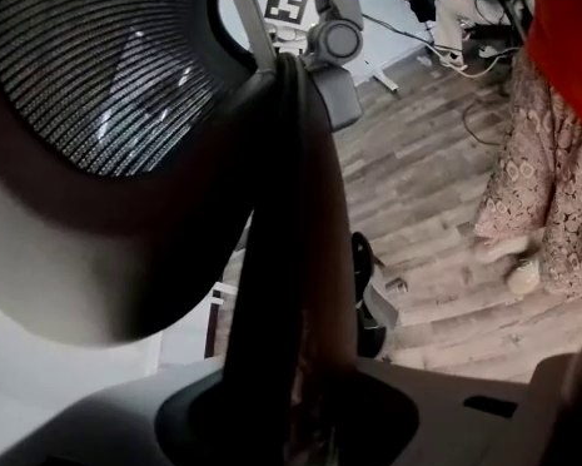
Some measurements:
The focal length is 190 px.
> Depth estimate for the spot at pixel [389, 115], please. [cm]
136.1
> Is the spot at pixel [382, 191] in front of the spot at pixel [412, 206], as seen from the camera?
No
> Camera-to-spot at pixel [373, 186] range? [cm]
123.0
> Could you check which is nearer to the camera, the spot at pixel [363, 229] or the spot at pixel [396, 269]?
spot at pixel [396, 269]
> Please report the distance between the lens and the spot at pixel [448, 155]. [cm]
91.9
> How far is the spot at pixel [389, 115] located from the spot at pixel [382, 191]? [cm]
75.1
